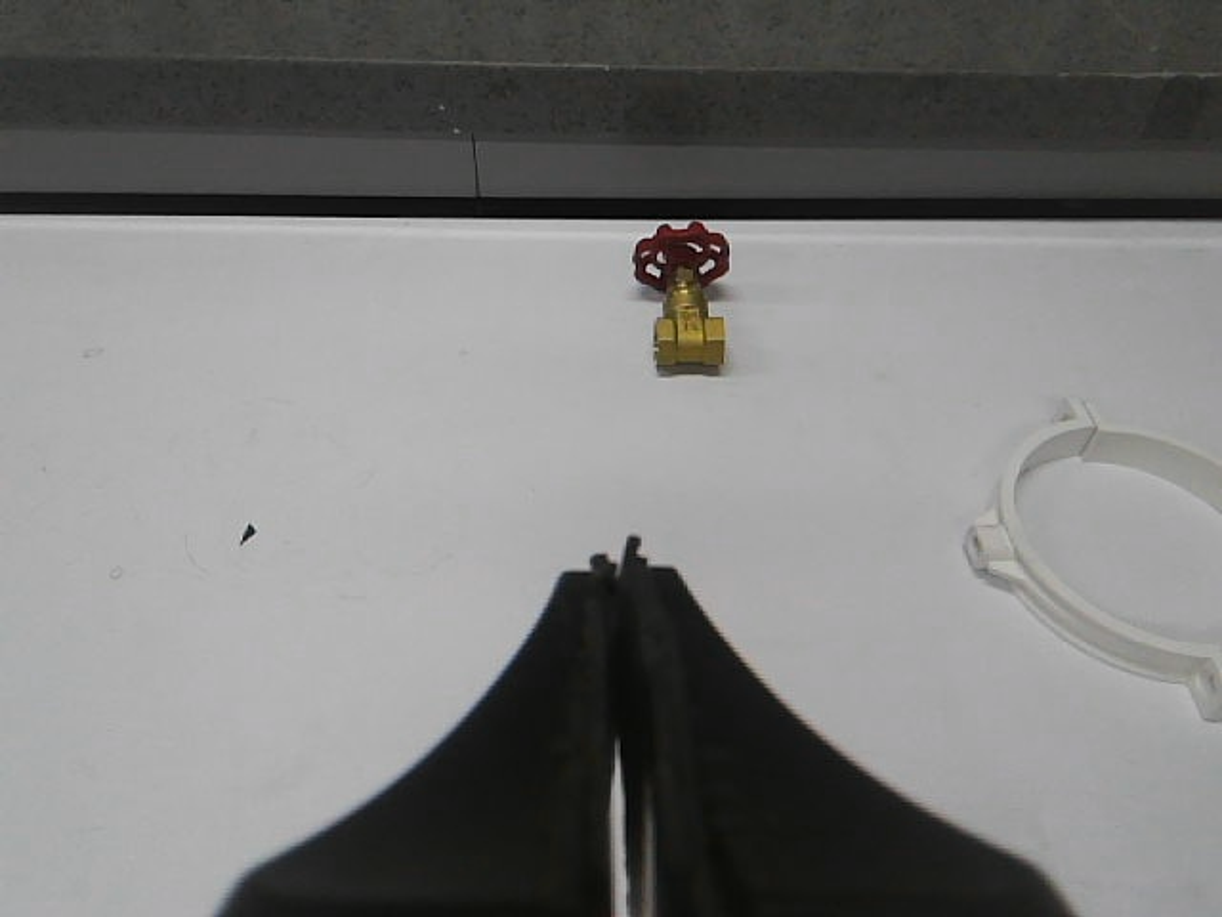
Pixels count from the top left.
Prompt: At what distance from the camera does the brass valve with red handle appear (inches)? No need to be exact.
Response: 19 inches

